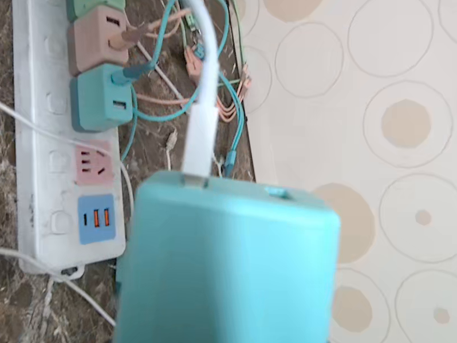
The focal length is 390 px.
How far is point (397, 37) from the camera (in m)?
0.50
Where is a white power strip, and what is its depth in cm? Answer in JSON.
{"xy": [70, 214], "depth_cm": 28.7}
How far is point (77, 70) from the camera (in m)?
0.30
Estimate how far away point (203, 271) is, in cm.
7.1
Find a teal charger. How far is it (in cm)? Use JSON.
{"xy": [227, 266], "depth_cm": 7.1}
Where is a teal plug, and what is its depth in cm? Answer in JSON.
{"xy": [101, 97], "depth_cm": 27.8}
